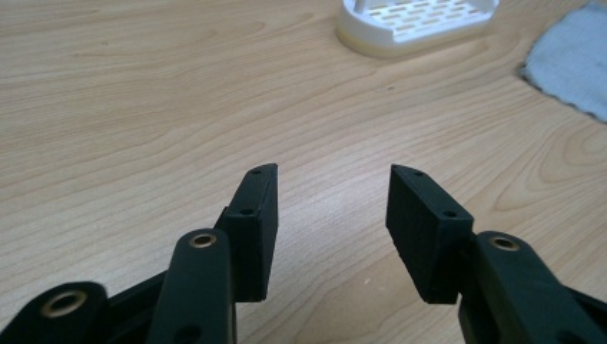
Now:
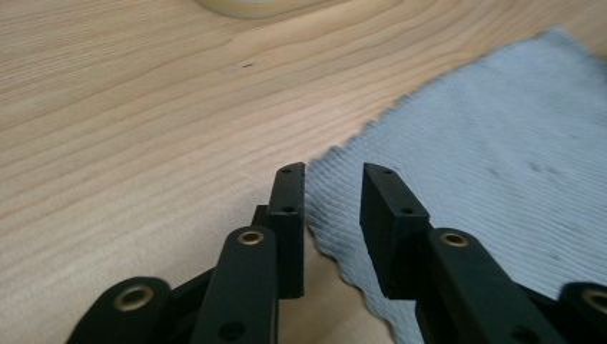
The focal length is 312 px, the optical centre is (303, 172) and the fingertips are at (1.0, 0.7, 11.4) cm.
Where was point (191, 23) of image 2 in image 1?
[346, 60]
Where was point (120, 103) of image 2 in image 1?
[318, 107]
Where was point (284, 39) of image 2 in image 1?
[410, 72]
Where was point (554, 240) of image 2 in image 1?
out of view
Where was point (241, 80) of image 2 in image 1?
[389, 97]
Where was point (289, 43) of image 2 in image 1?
[414, 75]
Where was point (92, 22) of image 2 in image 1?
[286, 58]
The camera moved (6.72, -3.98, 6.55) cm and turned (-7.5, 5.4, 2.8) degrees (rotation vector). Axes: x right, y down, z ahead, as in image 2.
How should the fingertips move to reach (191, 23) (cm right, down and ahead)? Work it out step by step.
Same point in image 1: (346, 60)
Lens distortion: small
Without the rotation = (346, 60) rotated by (7.5, -5.4, -2.8) degrees = (311, 11)
Shift in x = 311 - 191 = 120 px
Pixels from centre = 311 - 303 = 8 px
Depth = (focal length * move right - pixels from centre * move ahead) / shift = (312 * 6.72 - 8 * 6.55) / 120 = (2096.64 - 52.4) / 120 = 2044.24 / 120 = 17.0 cm
Right of the camera = (x - centre x) * depth / focal length = (191 - 303) * 17.0 / 312 = -6.1 cm
Down from the camera = (y - centre y) * depth / focal length = (23 - 172) * 17.0 / 312 = -8.1 cm
Offset = (right, down, depth) - fingertips = (-6.1, -8.1, 17.0) - (1.0, 0.7, 11.4) = (-7.1, -8.8, 5.6) cm
Between the fingers? no
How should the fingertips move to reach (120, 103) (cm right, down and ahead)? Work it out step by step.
Same point in image 1: (318, 107)
Lens distortion: small
Without the rotation = (318, 107) rotated by (7.5, -5.4, -2.8) degrees = (284, 63)
Shift in x = 284 - 120 = 164 px
Pixels from centre = 284 - 303 = -19 px
Depth = (focal length * move right - pixels from centre * move ahead) / shift = (312 * 6.72 - (-19) * 6.55) / 164 = (2096.64 - (-124.45)) / 164 = 2221.09 / 164 = 13.5 cm
Right of the camera = (x - centre x) * depth / focal length = (120 - 303) * 13.5 / 312 = -7.9 cm
Down from the camera = (y - centre y) * depth / focal length = (103 - 172) * 13.5 / 312 = -3.0 cm
Offset = (right, down, depth) - fingertips = (-7.9, -3.0, 13.5) - (1.0, 0.7, 11.4) = (-8.9, -3.7, 2.1) cm
Between the fingers? no
